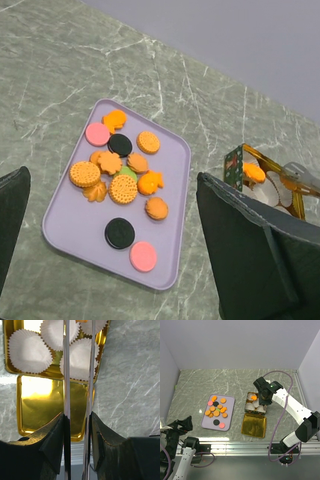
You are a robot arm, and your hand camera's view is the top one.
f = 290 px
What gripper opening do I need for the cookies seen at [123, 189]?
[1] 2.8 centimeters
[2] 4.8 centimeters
2
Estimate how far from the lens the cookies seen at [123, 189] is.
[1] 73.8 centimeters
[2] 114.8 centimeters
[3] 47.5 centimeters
3
